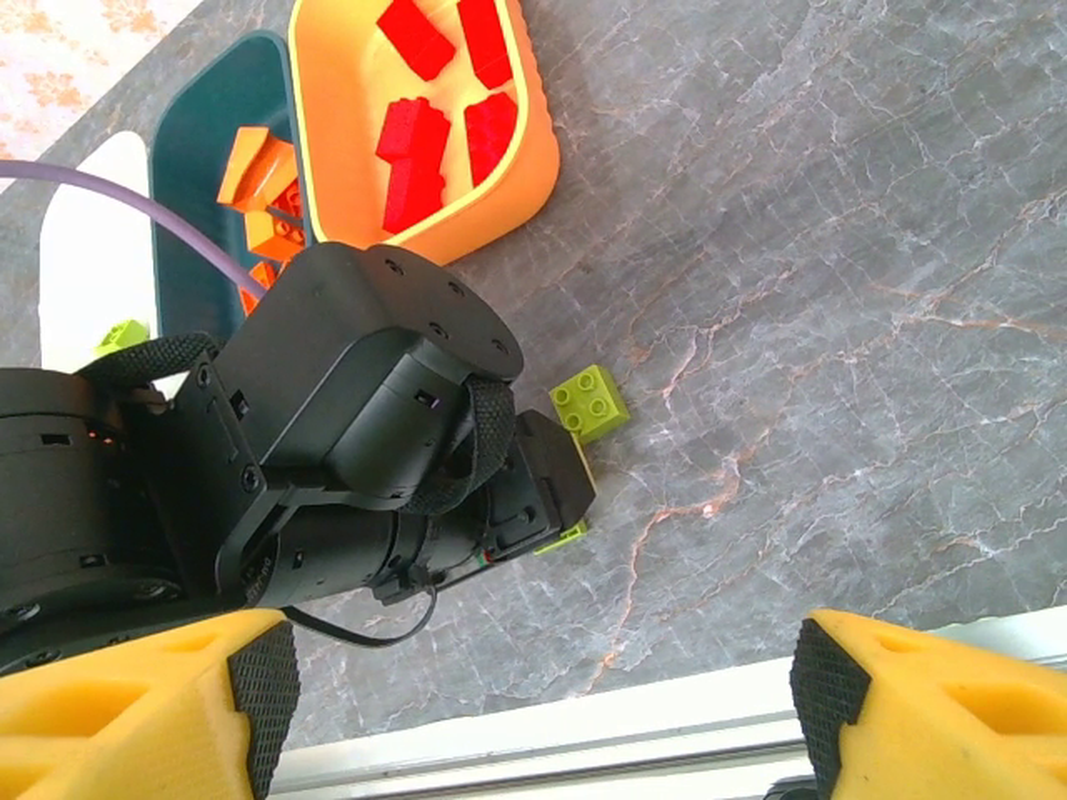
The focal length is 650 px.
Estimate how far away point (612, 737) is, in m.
0.34
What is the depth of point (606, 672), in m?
0.34
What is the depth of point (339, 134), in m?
0.46
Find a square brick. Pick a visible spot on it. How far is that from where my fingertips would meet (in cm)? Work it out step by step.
Where the fingertips would meet: pixel (542, 639), depth ≈ 9.3 cm
Square brick: pixel (591, 402), depth ≈ 34.8 cm
Ahead = object depth − fingertip depth = 34.8 − 9.3 = 25.5 cm
Right of the fingertips ≈ 2.7 cm
Down from the fingertips ≈ -3.1 cm
Straight-line distance = √(ahead² + right² + down²) = √(25.5² + 2.7² + (-3.1)²) = 25.8 cm
